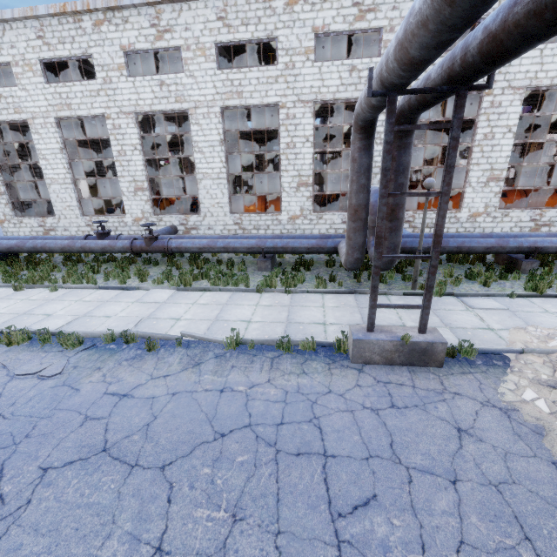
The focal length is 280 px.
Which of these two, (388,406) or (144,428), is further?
(388,406)

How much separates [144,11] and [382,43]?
35.2ft

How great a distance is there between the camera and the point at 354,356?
562cm

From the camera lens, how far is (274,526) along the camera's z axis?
3084mm

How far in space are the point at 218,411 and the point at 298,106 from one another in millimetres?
13502

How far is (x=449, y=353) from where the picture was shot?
18.9 ft

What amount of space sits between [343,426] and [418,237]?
9.27 meters

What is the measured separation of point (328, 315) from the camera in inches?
302

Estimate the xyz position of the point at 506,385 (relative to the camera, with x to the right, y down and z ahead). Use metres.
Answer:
(4.02, 1.89, 4.90)

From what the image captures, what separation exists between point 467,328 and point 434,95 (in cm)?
522

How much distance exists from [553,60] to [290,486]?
17984 mm

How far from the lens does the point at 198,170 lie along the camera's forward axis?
1466 centimetres

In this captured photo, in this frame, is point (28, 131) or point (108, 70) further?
point (28, 131)

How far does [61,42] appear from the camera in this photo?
13383mm

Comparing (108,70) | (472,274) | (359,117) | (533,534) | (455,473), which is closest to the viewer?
(533,534)

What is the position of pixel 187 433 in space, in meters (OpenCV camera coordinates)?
(-1.38, 2.36, 4.24)

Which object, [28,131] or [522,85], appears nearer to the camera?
[522,85]

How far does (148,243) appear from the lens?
11578mm

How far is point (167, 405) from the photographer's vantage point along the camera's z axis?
15.7 feet

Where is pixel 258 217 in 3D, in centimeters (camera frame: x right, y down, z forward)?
(-111, -333, 1513)

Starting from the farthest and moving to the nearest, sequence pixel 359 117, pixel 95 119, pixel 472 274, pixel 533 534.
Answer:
pixel 95 119
pixel 472 274
pixel 359 117
pixel 533 534

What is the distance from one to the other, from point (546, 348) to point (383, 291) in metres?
3.91

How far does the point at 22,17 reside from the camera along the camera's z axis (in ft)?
42.8
